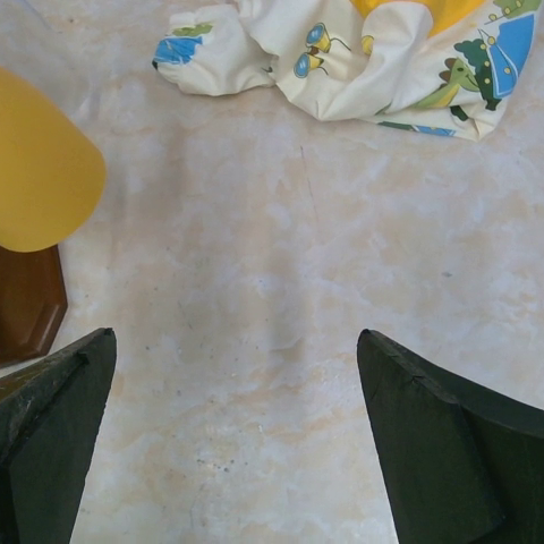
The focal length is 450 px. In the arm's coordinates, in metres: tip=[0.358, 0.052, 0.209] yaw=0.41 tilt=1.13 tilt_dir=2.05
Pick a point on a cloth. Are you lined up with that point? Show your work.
Cloth: pixel (433, 67)
Going straight down, the gripper lands at: (275, 365)
Offset right in the image ≈ 0.120 m
Offset up in the image ≈ 0.209 m
Image right, in the arm's axes = (cos(yaw), sin(yaw)) = (cos(0.41), sin(0.41)) = (0.917, 0.399)
Image up, in the arm's axes = (-sin(yaw), cos(yaw)) = (-0.399, 0.917)
Move = offset right × image right + offset up × image up = 0.120 × (0.917, 0.399) + 0.209 × (-0.399, 0.917) = (0.027, 0.240) m
New position = tip + move = (0.358, 0.052) + (0.027, 0.240) = (0.385, 0.292) m
Distance to move = √(0.027² + 0.240²) = 0.242 m
Lined up (within 0.02 m)? 0.242 ≥ 0.02, so no
